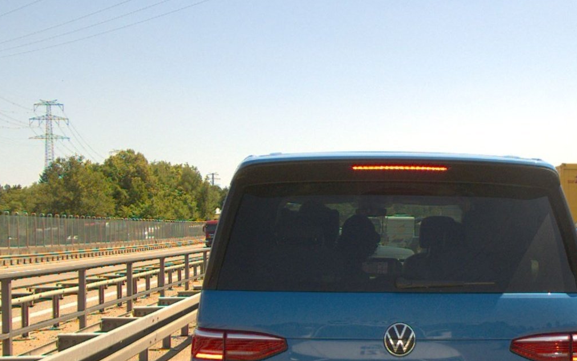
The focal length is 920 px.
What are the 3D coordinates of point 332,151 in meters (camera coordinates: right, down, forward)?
(0.21, -0.13, 4.37)

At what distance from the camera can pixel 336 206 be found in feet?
12.7

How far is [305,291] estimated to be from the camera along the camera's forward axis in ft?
12.4

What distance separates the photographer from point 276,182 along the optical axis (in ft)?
12.8

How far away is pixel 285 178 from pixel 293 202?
0.14 m

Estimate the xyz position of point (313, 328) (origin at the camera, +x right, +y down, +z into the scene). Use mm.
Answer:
(100, 573, 3722)

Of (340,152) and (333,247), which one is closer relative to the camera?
(333,247)

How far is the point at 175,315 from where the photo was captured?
978 centimetres

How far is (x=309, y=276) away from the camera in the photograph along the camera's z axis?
379 cm

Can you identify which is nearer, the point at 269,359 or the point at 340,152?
the point at 269,359

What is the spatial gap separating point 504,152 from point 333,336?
1.15 m

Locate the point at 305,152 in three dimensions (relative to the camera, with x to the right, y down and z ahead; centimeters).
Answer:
(8, -12, 432)

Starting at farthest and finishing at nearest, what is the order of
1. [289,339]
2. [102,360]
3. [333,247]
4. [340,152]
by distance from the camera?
1. [102,360]
2. [340,152]
3. [333,247]
4. [289,339]

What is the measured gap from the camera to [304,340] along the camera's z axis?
3708 millimetres

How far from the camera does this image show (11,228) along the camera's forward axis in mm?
67819

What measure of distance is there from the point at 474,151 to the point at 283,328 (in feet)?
4.16

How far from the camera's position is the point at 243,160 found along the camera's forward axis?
391 cm

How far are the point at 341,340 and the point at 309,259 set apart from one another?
1.46ft

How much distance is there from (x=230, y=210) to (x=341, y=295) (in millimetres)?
613

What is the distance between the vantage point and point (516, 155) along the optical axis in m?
4.26

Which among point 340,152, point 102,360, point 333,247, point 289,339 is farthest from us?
point 102,360

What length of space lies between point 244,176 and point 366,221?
0.72m
